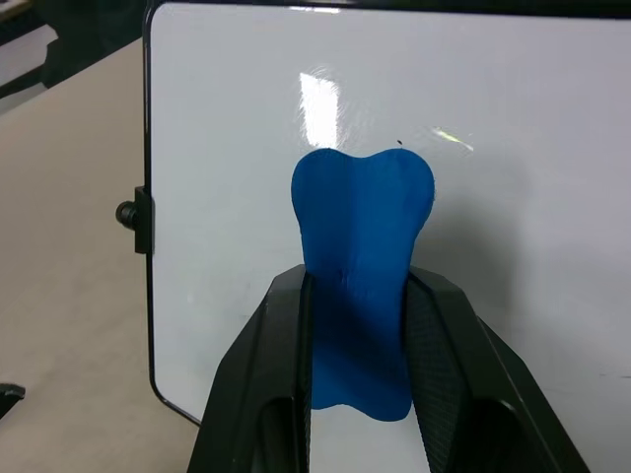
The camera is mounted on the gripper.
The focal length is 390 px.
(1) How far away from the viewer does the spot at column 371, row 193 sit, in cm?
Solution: It's 8.6 cm away.
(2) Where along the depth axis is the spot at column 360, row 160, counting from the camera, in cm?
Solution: Depth: 8.8 cm.
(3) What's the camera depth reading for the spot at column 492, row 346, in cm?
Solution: Estimated at 6.5 cm.
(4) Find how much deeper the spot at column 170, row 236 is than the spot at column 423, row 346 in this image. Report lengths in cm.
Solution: The gap is 10.1 cm.
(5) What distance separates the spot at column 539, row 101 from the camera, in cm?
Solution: Looks like 10.0 cm.
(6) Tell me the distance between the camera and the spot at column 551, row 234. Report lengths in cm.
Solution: About 10.5 cm.
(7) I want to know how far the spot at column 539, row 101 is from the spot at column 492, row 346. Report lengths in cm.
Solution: Around 7.0 cm.
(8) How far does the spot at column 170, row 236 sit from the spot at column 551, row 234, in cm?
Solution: It comes to 14.8 cm.
